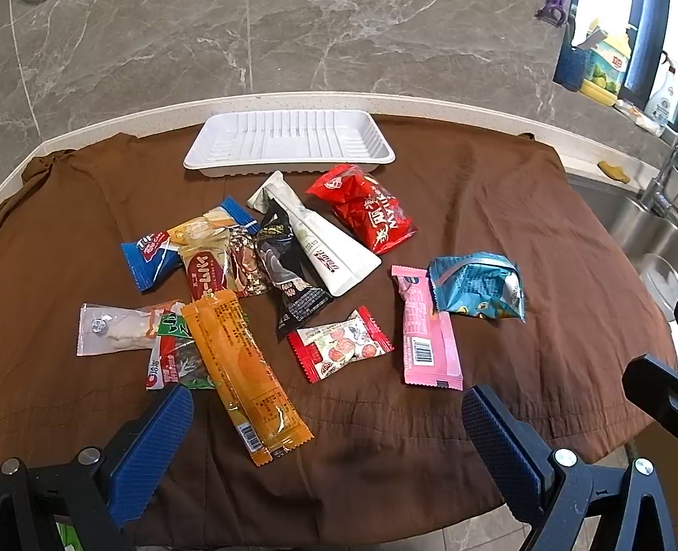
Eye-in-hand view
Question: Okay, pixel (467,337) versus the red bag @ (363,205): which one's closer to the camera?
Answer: pixel (467,337)

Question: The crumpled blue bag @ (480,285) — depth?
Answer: approx. 11.7 in

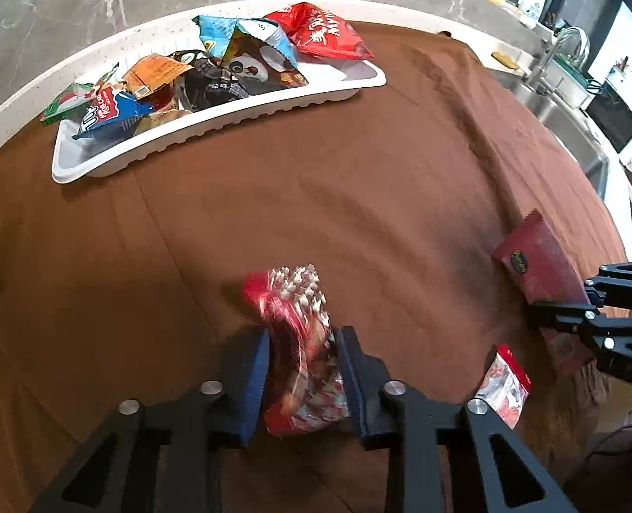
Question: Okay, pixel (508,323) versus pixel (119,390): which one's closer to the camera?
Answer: pixel (119,390)

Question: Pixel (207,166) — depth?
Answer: approx. 7.2 in

